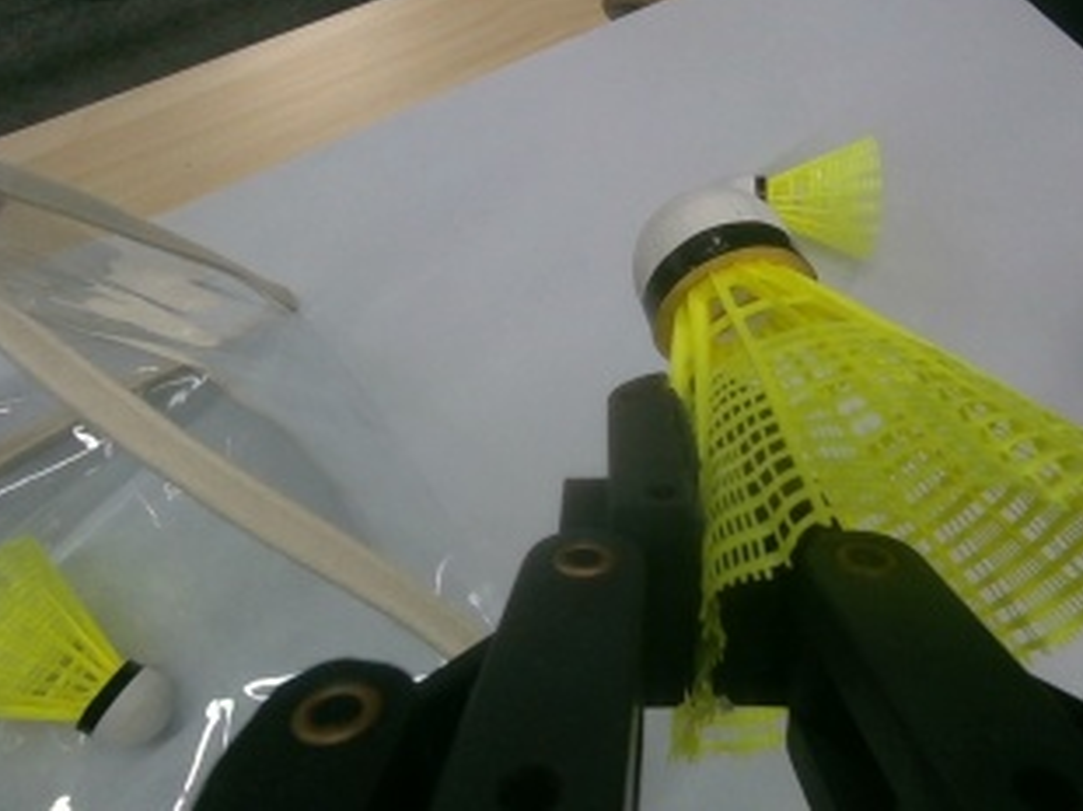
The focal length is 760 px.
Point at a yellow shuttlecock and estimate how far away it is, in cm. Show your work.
Location: (5, 651)
Edge pixels: (17, 719), (39, 546)
Apparent size = √((39 − 17)² + (719 − 546)²) = 174 px
Actual size ≈ 5.8 cm
Distance from the camera = focal length × actual size ÷ apparent size = 760 × 5.8 ÷ 174 = 25.3 cm
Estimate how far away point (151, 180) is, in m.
0.40
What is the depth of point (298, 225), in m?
0.38
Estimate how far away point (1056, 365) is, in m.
0.42
